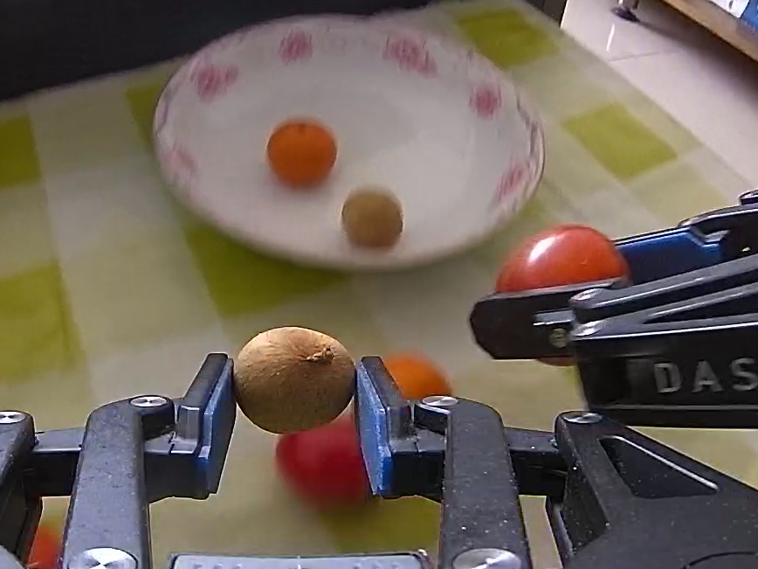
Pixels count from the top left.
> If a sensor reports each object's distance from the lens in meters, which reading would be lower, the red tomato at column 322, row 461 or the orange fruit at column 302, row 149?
The red tomato.
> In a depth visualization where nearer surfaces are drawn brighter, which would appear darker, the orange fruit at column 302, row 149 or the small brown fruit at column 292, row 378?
The orange fruit.
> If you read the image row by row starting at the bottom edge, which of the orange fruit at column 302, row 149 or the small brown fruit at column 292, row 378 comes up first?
The small brown fruit.
